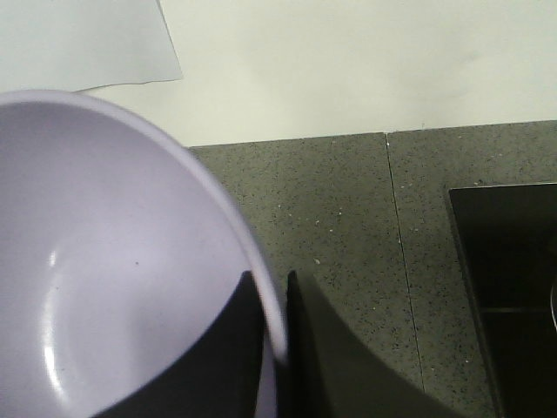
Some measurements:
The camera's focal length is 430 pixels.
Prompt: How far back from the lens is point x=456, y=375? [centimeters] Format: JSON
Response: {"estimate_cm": 38.1}

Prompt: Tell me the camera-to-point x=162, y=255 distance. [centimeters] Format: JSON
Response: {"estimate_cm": 14.6}

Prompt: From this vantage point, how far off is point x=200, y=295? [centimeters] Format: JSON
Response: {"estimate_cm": 14.3}

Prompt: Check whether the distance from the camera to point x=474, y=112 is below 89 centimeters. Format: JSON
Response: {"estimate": true}

